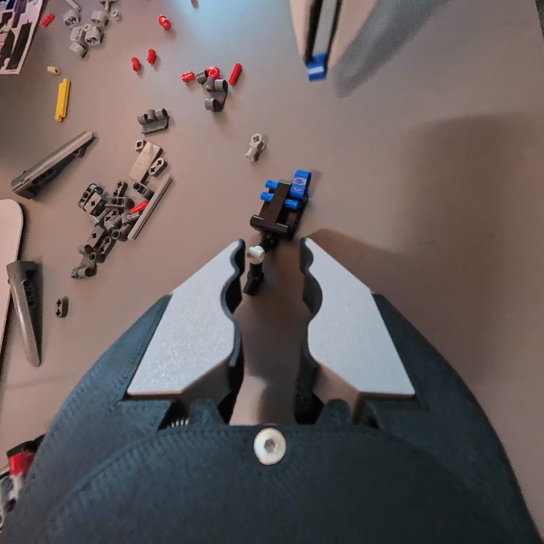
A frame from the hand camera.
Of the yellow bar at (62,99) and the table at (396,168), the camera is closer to the table.
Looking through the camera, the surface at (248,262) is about 16.3 centimetres away.
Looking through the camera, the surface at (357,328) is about 8.0 centimetres away.
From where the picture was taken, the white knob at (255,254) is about 14.2 centimetres away.
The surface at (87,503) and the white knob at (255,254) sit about 11.2 centimetres from each other.
